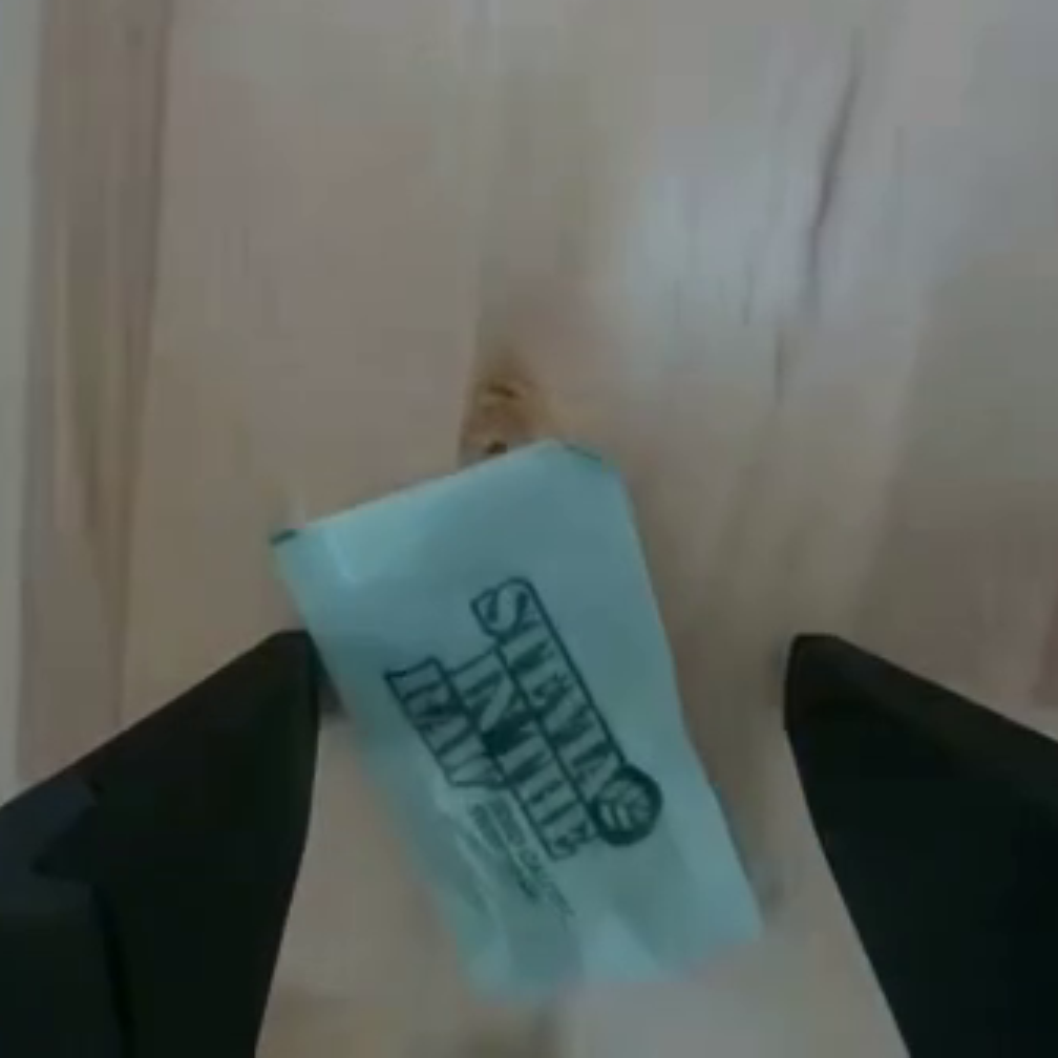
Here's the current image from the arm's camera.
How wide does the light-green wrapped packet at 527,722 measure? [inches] Around 1.4 in
